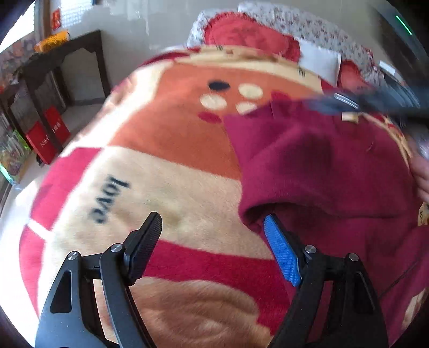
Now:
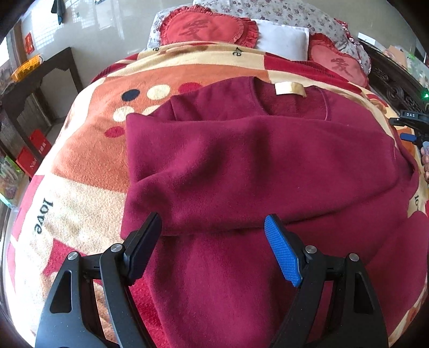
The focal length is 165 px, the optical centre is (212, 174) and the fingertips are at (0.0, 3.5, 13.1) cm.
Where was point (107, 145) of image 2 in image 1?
[206, 128]
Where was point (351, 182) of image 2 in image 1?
[382, 193]
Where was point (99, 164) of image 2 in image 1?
[202, 146]
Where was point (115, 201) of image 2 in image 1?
[232, 188]
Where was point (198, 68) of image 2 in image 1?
[279, 79]
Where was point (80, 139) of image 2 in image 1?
[162, 115]
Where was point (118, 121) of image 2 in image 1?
[208, 108]
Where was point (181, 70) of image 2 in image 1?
[265, 76]
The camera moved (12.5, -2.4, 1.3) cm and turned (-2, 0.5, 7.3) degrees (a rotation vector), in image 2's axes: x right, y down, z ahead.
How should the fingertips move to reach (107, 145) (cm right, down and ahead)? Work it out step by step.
In image 1: (206, 128)
Lens distortion: too large to triangulate
Depth ≈ 18.9 cm
Right of the camera ≈ -14.2 cm
Down from the camera ≈ -3.9 cm
Offset = (right, down, depth) − fingertips = (-14.2, -3.9, 18.9) − (0.0, 3.5, 13.1) = (-14.2, -7.4, 5.8) cm
Would the fingertips close on that exact spot? no
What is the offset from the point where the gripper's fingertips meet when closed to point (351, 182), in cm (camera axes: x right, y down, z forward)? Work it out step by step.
In image 1: (382, 193)
Lens distortion: too large to triangulate
Depth ≈ 13.8 cm
Right of the camera ≈ 15.9 cm
Down from the camera ≈ 0.9 cm
Offset = (right, down, depth) − fingertips = (15.9, 0.9, 13.8) − (0.0, 3.5, 13.1) = (15.9, -2.6, 0.7) cm
Would the fingertips close on that exact spot? no
